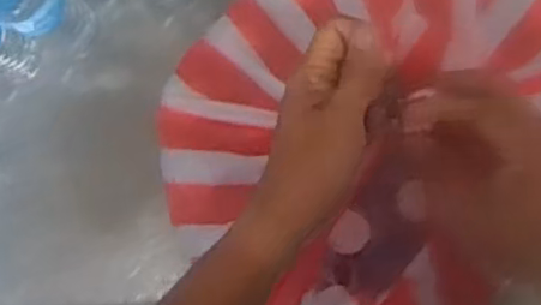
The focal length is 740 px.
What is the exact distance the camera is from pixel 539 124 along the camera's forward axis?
451mm

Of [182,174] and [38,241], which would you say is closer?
[182,174]

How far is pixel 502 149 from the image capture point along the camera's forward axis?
1.464 feet

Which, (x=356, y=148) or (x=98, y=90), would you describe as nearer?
(x=356, y=148)

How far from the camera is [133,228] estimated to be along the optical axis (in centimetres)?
76.5

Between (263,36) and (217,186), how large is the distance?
0.385ft

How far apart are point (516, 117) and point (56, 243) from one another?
1.637 feet

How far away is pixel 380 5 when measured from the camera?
49.7 centimetres

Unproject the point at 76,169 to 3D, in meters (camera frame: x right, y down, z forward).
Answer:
(-0.200, 0.018, 0.765)

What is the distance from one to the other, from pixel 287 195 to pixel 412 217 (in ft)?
0.474

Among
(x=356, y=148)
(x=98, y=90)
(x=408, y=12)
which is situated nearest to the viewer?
(x=356, y=148)

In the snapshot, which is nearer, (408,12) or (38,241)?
(408,12)

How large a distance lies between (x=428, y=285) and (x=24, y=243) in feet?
1.465

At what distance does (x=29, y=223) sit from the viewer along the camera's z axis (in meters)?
0.770

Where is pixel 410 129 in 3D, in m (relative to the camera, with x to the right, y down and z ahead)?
(0.088, -0.015, 0.464)

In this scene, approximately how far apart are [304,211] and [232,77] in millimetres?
146

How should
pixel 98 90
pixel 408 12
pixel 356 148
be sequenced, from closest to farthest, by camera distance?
pixel 356 148
pixel 408 12
pixel 98 90

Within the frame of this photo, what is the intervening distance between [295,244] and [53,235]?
39.5 centimetres

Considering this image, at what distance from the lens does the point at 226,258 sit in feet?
1.448

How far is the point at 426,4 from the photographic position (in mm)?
506

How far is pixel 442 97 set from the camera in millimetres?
447

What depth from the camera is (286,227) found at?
0.445 meters

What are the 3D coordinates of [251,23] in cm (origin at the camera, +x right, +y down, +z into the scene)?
(-1.5, -9.7, 55.4)
